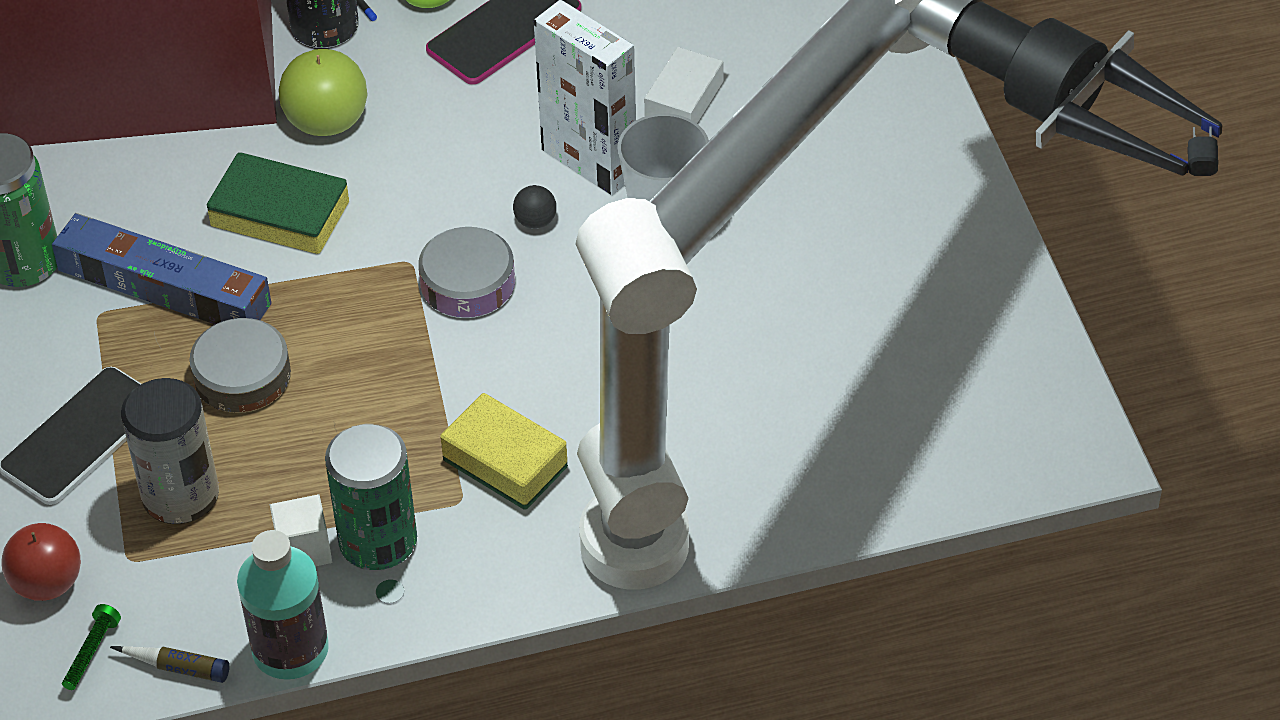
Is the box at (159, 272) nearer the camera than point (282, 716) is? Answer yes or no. Yes.
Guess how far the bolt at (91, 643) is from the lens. 2.45m.
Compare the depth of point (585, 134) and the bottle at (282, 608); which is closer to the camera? The bottle at (282, 608).
